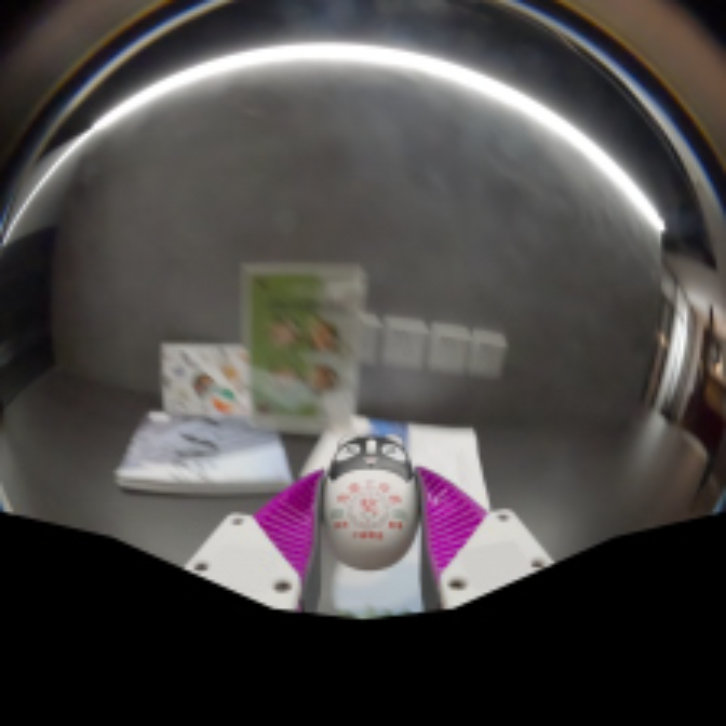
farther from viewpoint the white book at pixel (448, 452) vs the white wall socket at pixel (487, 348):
The white wall socket
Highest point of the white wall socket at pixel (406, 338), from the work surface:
23 centimeters
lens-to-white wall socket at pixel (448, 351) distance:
60 centimeters
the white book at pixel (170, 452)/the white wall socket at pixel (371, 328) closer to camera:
The white book
